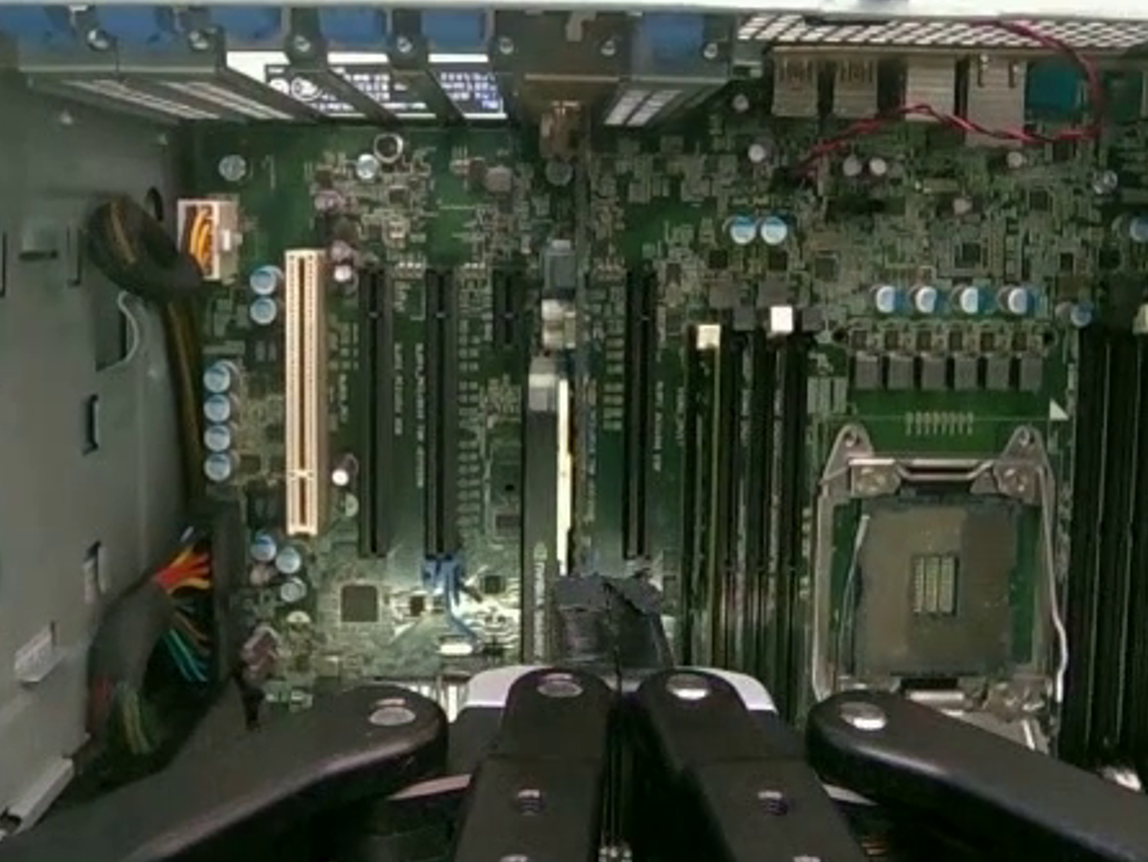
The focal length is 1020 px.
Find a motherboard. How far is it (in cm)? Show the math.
Pixel: (741, 354)
Edge pixels: (208, 361), (1079, 399)
Span in pixels = √((1079 − 208)² + (399 − 361)²) = 872 px
Real span ≈ 27.3 cm
Depth = focal length × real span / span in pixels = 1020 × 27.3 / 872 = 31.9 cm
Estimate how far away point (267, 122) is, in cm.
30.8
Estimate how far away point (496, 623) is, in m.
0.320
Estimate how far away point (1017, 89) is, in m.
0.284
